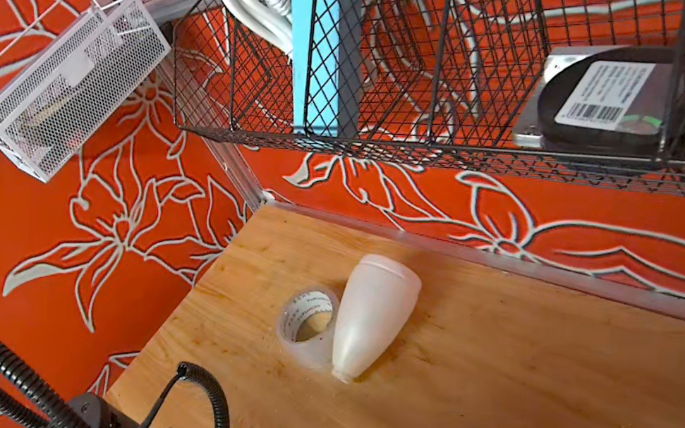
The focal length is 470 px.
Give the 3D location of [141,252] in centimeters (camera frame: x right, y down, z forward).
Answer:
(-37.1, 6.5, 81.6)

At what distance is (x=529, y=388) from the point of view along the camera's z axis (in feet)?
1.67

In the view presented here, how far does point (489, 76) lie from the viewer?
48.3 cm

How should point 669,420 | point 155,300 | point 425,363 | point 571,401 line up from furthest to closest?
1. point 155,300
2. point 425,363
3. point 571,401
4. point 669,420

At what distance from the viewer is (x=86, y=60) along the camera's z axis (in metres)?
0.56

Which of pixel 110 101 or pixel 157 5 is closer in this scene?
pixel 110 101

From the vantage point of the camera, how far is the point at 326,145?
0.41 m

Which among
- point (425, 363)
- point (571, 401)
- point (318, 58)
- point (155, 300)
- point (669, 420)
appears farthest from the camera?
point (155, 300)

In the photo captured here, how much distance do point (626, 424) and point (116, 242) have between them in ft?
2.38

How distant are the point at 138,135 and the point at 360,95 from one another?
521 mm

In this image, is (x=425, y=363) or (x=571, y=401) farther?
(x=425, y=363)

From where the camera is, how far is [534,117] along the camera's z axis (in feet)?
1.16

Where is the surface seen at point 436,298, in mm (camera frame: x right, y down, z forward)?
(110, 101, 626)

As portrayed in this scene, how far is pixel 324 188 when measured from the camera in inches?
31.82

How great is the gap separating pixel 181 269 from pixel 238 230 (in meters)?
0.15

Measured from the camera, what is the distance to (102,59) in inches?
22.49

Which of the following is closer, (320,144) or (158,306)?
(320,144)

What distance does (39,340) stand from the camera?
2.284 feet

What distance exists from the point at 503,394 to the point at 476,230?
0.670 ft

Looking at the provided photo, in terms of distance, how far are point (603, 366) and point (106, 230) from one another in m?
0.71

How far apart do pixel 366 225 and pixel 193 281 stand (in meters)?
0.37

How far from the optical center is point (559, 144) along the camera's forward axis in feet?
1.01

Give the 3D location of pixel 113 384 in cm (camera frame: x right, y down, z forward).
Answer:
(-43.4, 30.2, 80.9)
